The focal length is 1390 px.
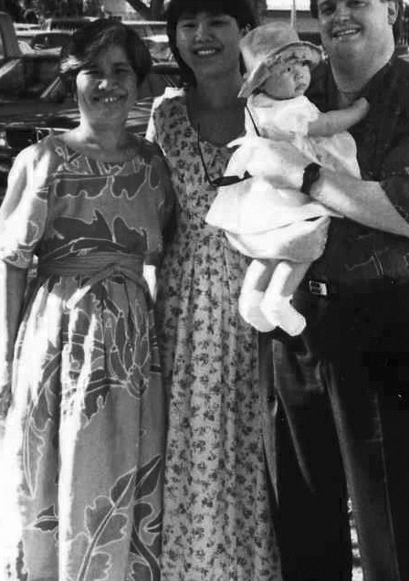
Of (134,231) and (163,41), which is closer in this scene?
(134,231)

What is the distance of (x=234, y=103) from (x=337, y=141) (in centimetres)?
66

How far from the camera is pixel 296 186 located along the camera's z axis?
3.39 m

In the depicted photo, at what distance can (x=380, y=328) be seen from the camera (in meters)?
3.46

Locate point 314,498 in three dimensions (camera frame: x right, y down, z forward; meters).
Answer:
(0.29, 0.55, 3.66)

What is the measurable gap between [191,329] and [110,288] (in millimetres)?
252

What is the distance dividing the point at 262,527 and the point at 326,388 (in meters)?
0.55

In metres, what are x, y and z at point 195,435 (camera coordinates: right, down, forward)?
(-0.02, 0.40, 3.88)

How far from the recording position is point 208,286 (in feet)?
12.6

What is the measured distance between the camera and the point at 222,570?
394cm

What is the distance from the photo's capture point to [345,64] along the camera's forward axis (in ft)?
11.3

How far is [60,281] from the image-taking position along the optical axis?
3911 mm

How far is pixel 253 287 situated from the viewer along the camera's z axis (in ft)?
11.5

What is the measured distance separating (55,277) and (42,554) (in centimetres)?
78

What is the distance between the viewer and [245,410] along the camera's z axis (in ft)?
12.8

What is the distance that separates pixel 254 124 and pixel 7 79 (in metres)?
12.9

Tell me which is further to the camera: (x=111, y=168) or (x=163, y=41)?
(x=163, y=41)

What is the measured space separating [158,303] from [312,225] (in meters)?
0.76

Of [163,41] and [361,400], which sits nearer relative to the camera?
[361,400]

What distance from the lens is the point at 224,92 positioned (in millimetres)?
3943

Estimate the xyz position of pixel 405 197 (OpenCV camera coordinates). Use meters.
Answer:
(0.48, -0.22, 3.31)
